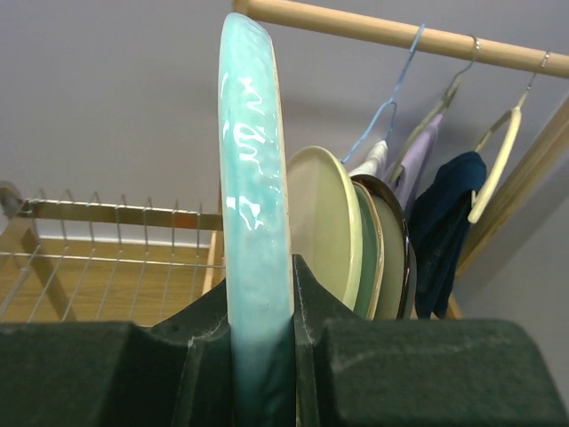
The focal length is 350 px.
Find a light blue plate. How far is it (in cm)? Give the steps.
Position in the image: (252, 153)
Opposite edges: (223, 221), (287, 218)
Span in pixels = √((287 − 223)² + (221 − 218)²) = 64 px
Real span ≈ 1.5 cm
Depth = focal length × real span ÷ span in pixels = 350 × 1.5 ÷ 64 = 8.2 cm
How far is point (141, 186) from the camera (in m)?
0.745
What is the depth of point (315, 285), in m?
0.105
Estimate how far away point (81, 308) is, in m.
0.691
